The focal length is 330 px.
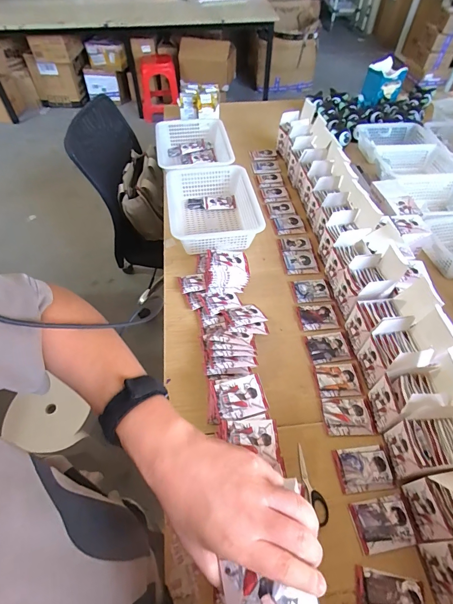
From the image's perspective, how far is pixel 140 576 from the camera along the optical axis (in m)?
0.375

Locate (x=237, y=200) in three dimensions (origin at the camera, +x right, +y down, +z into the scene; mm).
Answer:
(36, -350, 1139)

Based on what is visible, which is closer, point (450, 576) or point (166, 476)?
point (166, 476)

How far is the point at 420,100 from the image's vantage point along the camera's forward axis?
1623 millimetres

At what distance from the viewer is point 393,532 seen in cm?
57.2

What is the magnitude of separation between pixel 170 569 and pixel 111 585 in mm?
285

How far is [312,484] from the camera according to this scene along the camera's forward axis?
62.5 centimetres

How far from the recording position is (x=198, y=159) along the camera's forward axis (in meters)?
1.310

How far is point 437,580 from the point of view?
52.3cm

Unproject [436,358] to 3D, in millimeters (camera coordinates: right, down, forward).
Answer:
(419, 113, 673)

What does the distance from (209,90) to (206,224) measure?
2.646 ft

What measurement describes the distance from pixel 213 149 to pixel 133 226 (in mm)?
467

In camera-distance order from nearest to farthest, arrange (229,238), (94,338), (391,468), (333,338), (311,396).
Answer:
(94,338) < (391,468) < (311,396) < (333,338) < (229,238)

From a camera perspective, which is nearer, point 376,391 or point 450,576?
point 450,576

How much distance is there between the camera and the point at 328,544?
577 millimetres

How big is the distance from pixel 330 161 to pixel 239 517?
1075 millimetres

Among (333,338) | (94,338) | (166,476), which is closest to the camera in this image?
(166,476)

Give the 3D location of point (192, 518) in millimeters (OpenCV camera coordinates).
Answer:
(-27, 170, 265)

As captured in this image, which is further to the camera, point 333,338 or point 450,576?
point 333,338

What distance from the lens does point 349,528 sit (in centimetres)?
58.8

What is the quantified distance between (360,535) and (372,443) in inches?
6.37

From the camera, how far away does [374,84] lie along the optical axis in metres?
1.604

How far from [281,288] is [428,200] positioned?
2.200 ft
